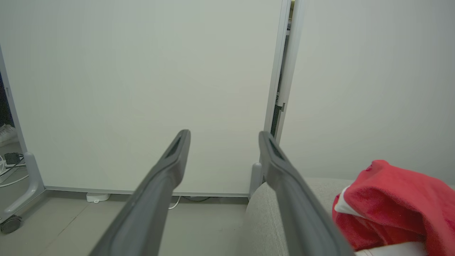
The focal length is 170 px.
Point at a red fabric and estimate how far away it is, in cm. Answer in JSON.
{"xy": [403, 200], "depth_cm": 16.2}
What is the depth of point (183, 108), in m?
0.648
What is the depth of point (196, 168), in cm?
73.7
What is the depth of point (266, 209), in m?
0.384
